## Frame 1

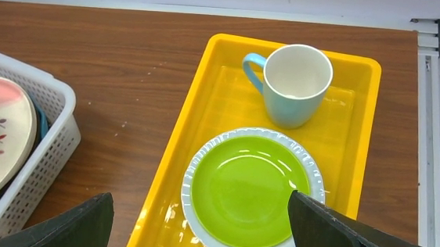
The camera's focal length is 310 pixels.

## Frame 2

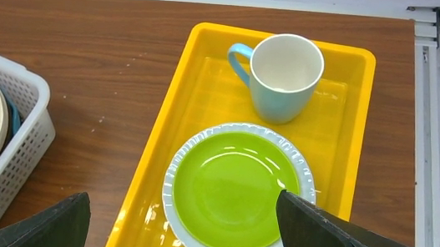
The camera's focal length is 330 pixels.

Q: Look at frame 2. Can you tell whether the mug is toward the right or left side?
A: right
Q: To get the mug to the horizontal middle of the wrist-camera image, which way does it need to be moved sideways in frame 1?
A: left
